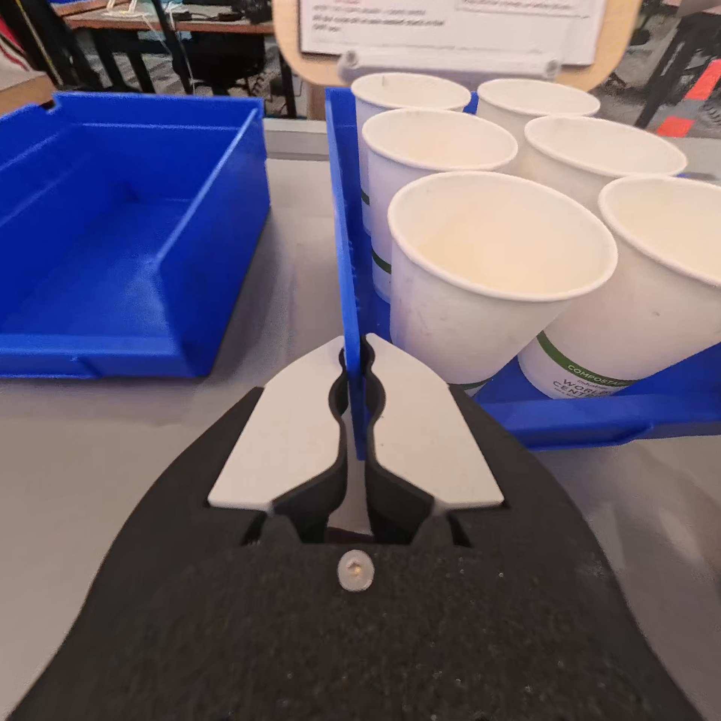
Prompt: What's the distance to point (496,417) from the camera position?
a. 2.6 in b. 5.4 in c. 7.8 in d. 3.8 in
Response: b. 5.4 in

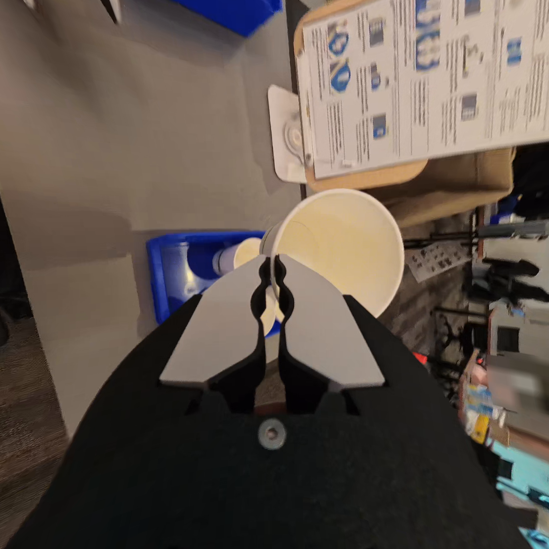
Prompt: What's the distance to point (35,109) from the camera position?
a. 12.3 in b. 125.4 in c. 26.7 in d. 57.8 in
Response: a. 12.3 in

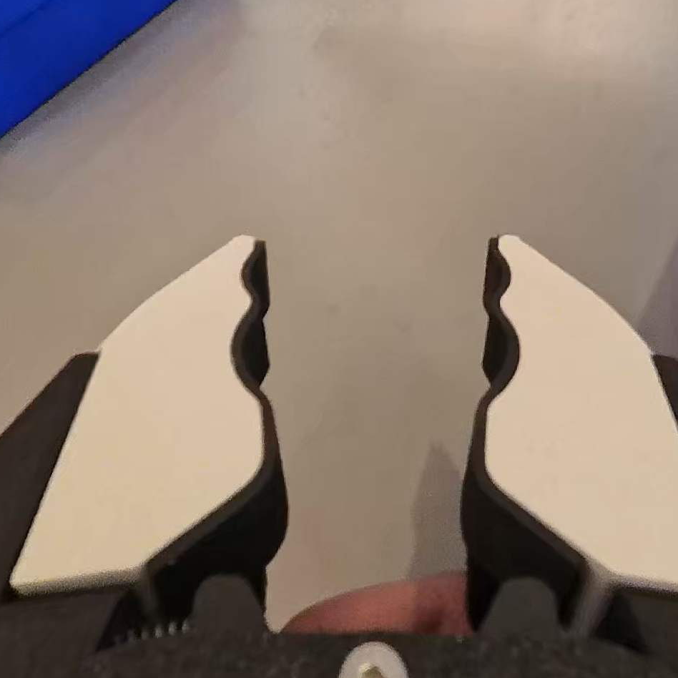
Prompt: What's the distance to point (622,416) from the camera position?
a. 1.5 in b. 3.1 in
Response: b. 3.1 in

